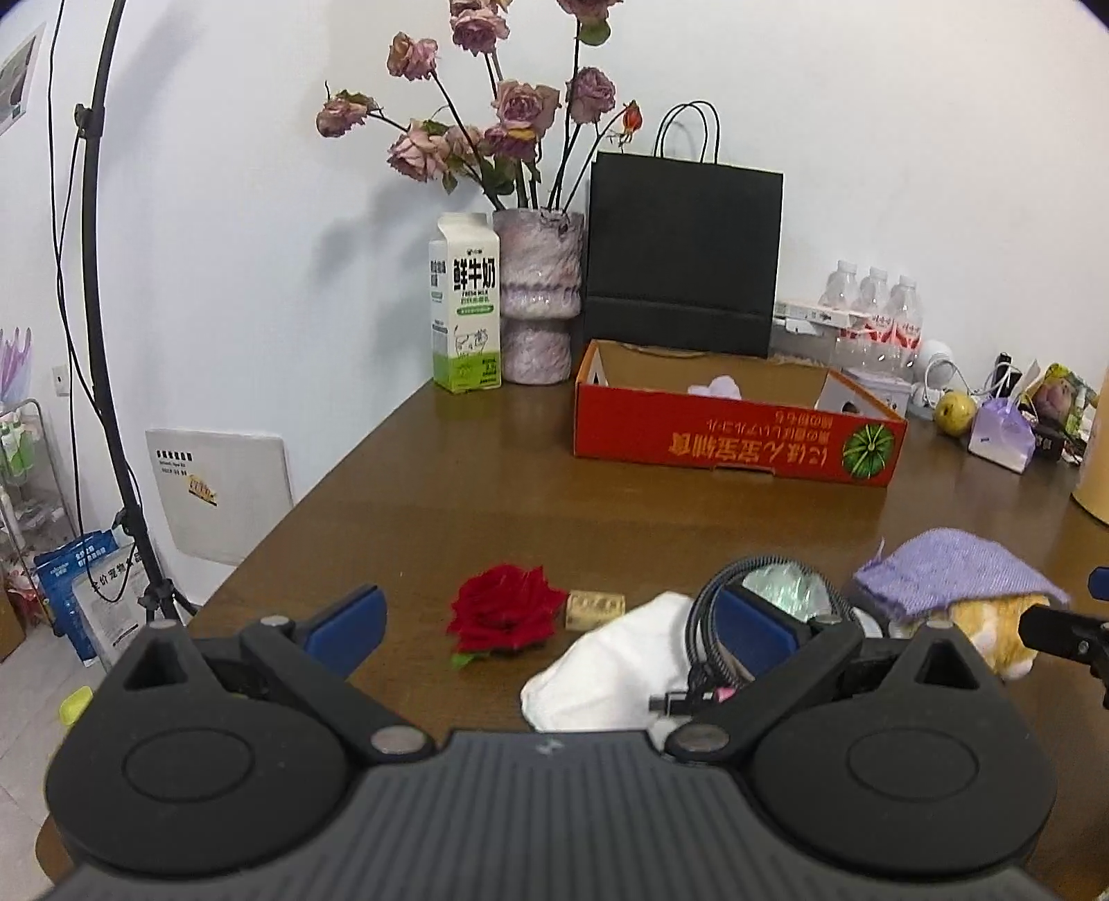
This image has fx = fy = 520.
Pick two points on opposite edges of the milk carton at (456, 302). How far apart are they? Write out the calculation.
Actual size ≈ 8.9 cm
Edge pixels: (431, 303), (499, 302)
Apparent size = sqrt((499 - 431)^2 + (303 - 302)^2) = 68 px
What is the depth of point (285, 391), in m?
0.874
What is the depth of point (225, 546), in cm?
102.7
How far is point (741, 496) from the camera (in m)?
0.423
